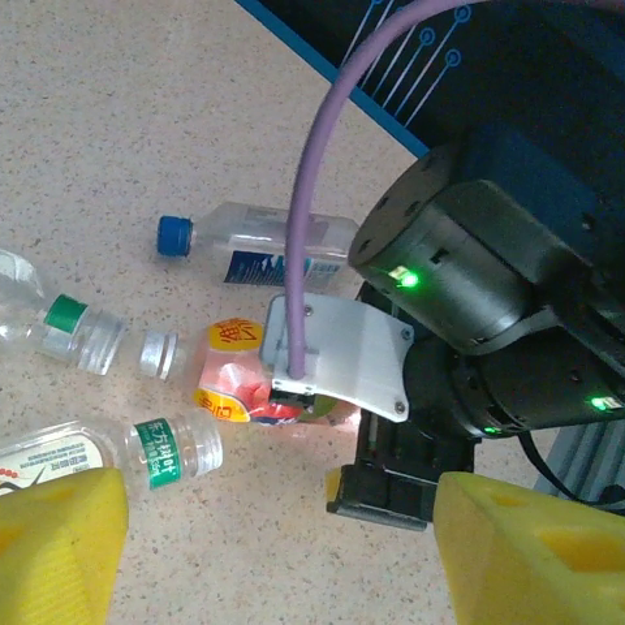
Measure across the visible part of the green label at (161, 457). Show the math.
Actual span ≈ 3.8 cm
Edge pixels: (152, 420), (167, 483)
Apparent span = √((167 − 152)² + (483 − 420)²) = 65 px
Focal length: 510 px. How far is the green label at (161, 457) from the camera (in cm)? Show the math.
Depth = focal length × actual span ÷ apparent span = 510 × 3.8 ÷ 65 = 29.8 cm
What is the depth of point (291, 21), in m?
0.64
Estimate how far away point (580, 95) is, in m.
0.48
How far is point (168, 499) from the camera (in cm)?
32.7
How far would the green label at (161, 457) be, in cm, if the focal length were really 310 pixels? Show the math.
Depth = focal length × actual span ÷ apparent span = 310 × 3.8 ÷ 65 = 18.1 cm
